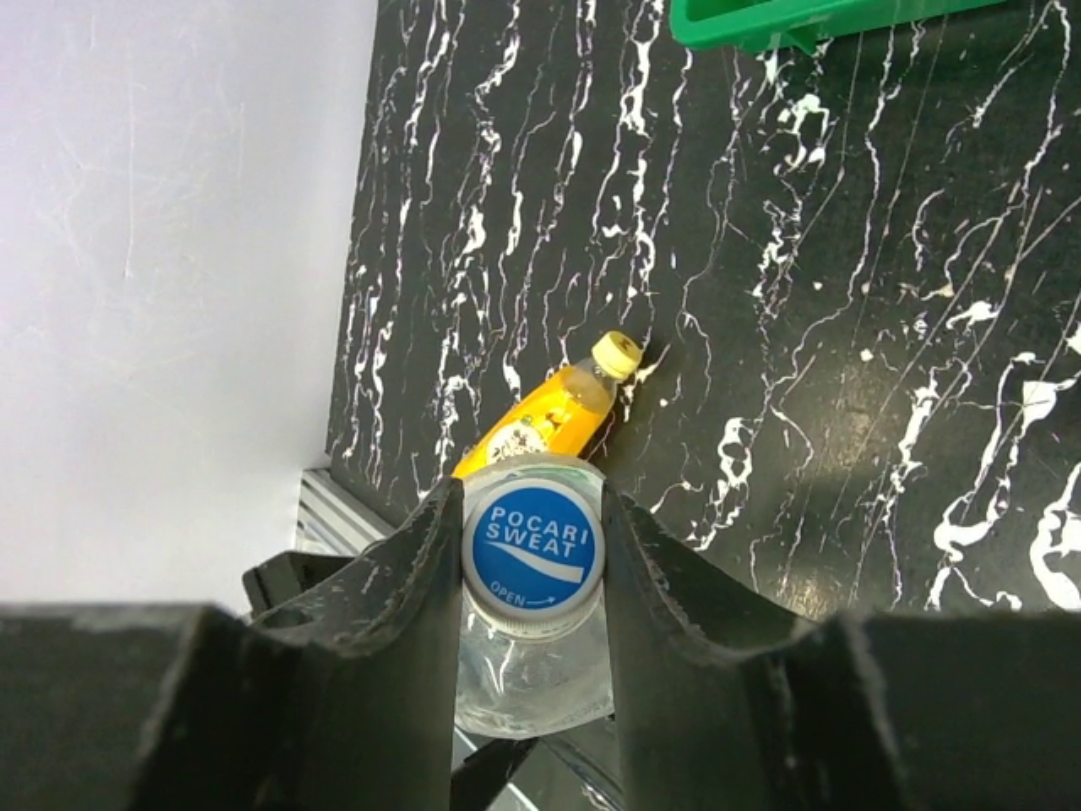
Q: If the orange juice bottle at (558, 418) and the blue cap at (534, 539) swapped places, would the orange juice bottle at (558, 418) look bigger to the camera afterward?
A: yes
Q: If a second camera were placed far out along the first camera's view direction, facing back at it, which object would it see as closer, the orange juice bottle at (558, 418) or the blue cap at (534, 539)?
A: the orange juice bottle
